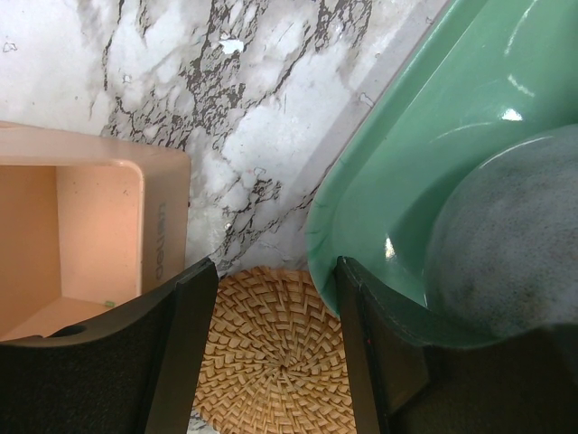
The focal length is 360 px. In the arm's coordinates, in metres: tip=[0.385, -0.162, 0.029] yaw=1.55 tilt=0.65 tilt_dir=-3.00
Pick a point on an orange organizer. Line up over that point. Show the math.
Orange organizer: at (81, 225)
Going straight down, the gripper lands at: (279, 256)
Offset right in the image ~ -0.092 m
Offset up in the image ~ 0.012 m
Image right, in the arm's axes = (cos(yaw), sin(yaw)) = (cos(1.55), sin(1.55)) = (0.021, 1.000)
Image up, in the arm's axes = (-sin(yaw), cos(yaw)) = (-1.000, 0.021)
Move = offset right * image right + offset up * image up = -0.092 * (0.021, 1.000) + 0.012 * (-1.000, 0.021) = (-0.014, -0.092) m
New position = tip + move = (0.385, -0.162) + (-0.014, -0.092) = (0.371, -0.254) m
Length of the move = sqrt((-0.014)**2 + (-0.092)**2) = 0.093 m
Lined up before moving (within 0.02 m)? 0.093 >= 0.02, so no
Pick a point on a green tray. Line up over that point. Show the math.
Green tray: at (379, 172)
Going straight down, the gripper lands at: (279, 256)
Offset right in the image ~ 0.042 m
Offset up in the image ~ 0.038 m
Image right, in the arm's axes = (cos(yaw), sin(yaw)) = (cos(1.55), sin(1.55)) = (0.021, 1.000)
Image up, in the arm's axes = (-sin(yaw), cos(yaw)) = (-1.000, 0.021)
Move = offset right * image right + offset up * image up = 0.042 * (0.021, 1.000) + 0.038 * (-1.000, 0.021) = (-0.037, 0.043) m
New position = tip + move = (0.385, -0.162) + (-0.037, 0.043) = (0.348, -0.119) m
Length of the move = sqrt((-0.037)**2 + 0.043**2) = 0.057 m
Lined up before moving (within 0.02 m)? 0.057 >= 0.02, so no
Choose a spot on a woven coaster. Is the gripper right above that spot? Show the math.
Woven coaster: at (271, 348)
Going straight down, the gripper lands at: (279, 256)
Offset right in the image ~ -0.004 m
Offset up in the image ~ -0.046 m
Image right, in the arm's axes = (cos(yaw), sin(yaw)) = (cos(1.55), sin(1.55)) = (0.021, 1.000)
Image up, in the arm's axes = (-sin(yaw), cos(yaw)) = (-1.000, 0.021)
Move = offset right * image right + offset up * image up = -0.004 * (0.021, 1.000) + (-0.046) * (-1.000, 0.021) = (0.046, -0.005) m
New position = tip + move = (0.385, -0.162) + (0.046, -0.005) = (0.431, -0.167) m
Length of the move = sqrt(0.046**2 + (-0.005)**2) = 0.046 m
Lined up (within 0.02 m)? 0.046 >= 0.02, so no
